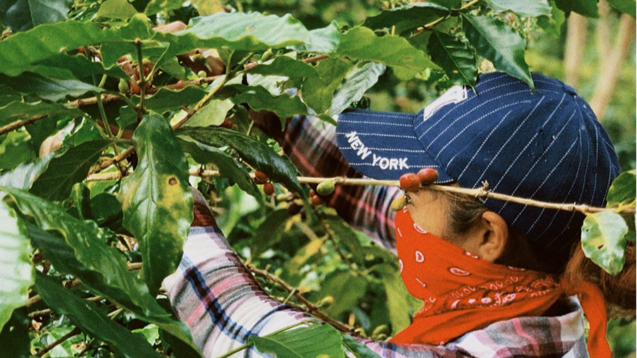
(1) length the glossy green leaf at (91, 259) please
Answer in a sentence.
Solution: The true length of the glossy green leaf at (91, 259), not its pixel size, is 0.164 m.
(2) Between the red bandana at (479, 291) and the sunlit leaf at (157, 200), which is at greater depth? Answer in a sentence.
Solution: Depth comparison of the red bandana at (479, 291) and the sunlit leaf at (157, 200): the farther is the red bandana.
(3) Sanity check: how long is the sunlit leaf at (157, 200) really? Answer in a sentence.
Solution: The actual length of the sunlit leaf at (157, 200) is close to 0.129 m.
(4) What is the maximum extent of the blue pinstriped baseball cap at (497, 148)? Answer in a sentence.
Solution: The true length of the blue pinstriped baseball cap at (497, 148), not its pixel size, is 0.291 m.
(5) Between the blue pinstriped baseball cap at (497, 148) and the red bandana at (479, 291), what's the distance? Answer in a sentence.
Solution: The blue pinstriped baseball cap at (497, 148) and the red bandana at (479, 291) are 0.158 m apart.
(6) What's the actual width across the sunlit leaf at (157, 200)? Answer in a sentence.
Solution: The breadth of the sunlit leaf at (157, 200) is about 0.053 m.
